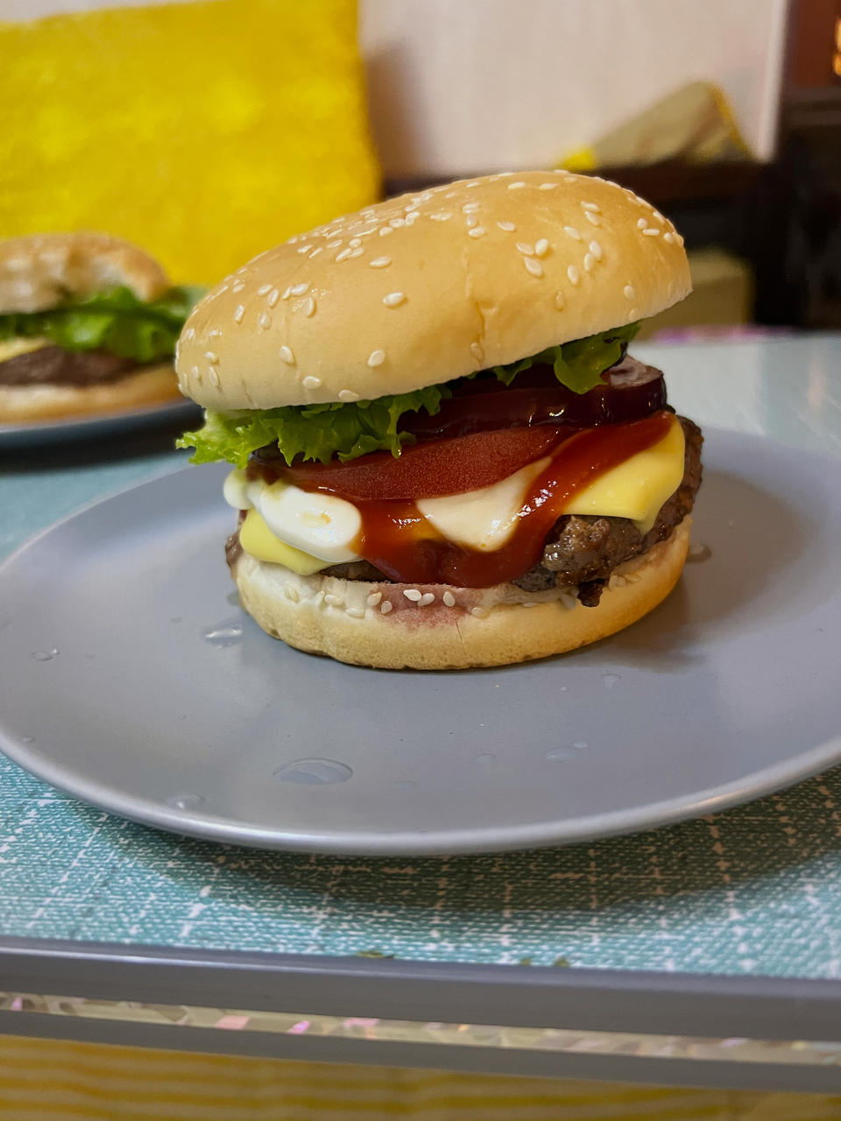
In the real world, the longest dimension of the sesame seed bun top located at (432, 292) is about 11 cm.
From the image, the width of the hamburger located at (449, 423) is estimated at 11 cm.
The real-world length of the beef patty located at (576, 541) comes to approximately 10 cm.
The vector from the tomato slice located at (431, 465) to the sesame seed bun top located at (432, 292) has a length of 4 cm.
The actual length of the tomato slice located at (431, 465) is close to 6 cm.
